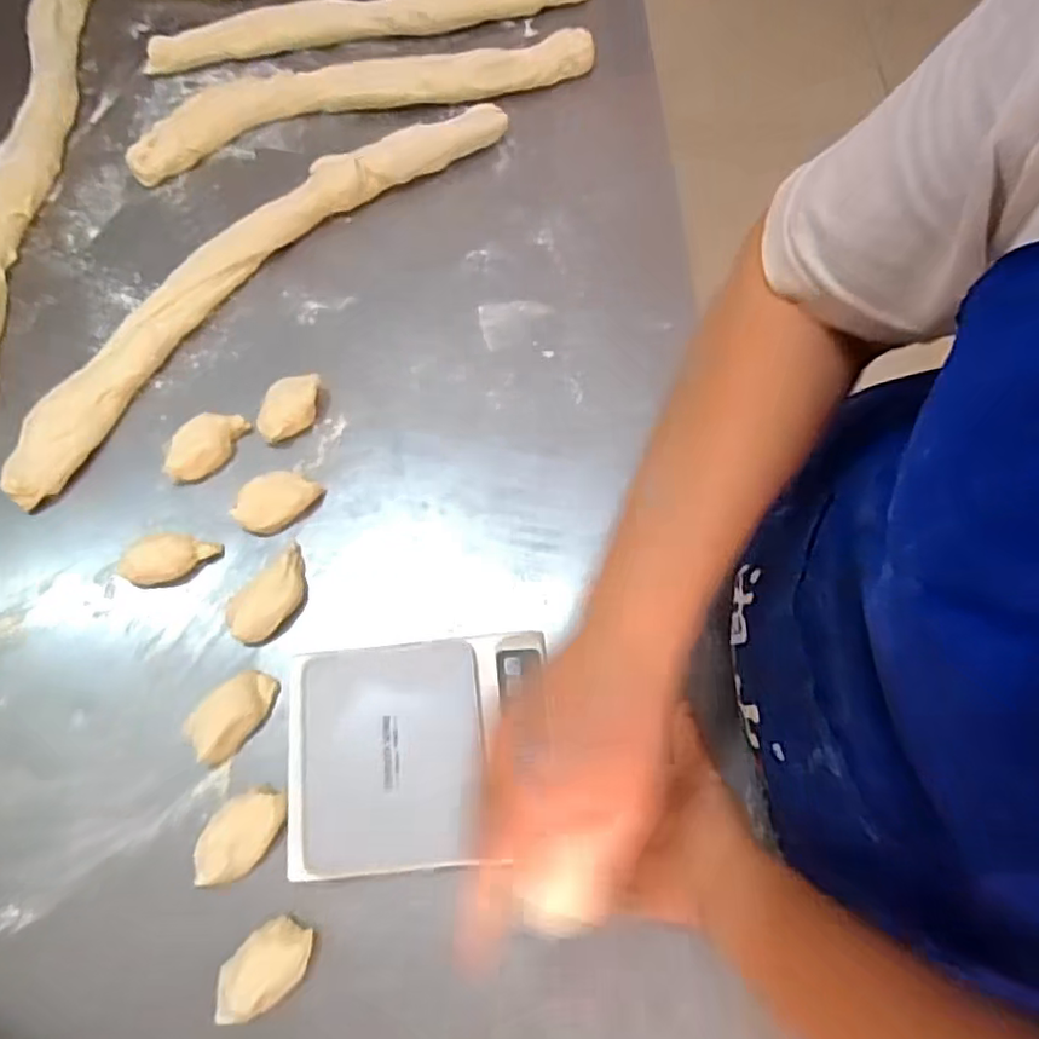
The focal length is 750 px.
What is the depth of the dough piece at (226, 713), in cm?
55.6
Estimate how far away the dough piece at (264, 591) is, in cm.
57.9
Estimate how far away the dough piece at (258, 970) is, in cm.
48.8
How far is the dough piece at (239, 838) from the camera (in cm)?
52.4
